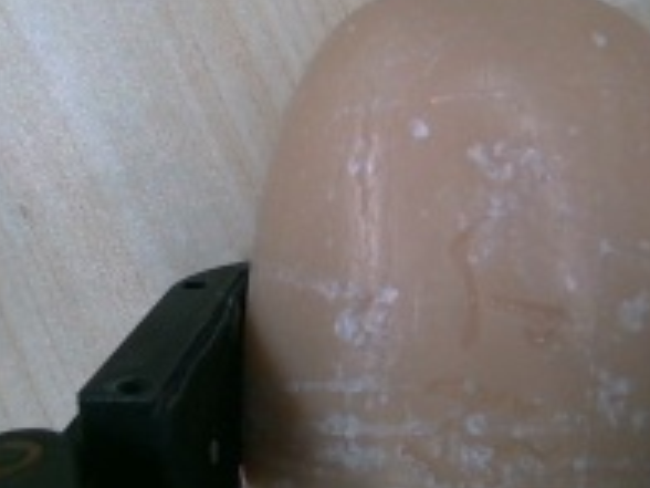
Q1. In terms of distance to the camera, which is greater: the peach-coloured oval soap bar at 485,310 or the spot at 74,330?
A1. spot at 74,330

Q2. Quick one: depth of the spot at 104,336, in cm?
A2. 11.1

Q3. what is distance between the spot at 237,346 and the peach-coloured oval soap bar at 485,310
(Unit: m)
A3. 0.029

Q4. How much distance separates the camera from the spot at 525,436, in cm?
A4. 6.9

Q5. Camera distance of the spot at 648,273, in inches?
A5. 2.8

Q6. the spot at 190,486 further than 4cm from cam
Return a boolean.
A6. true

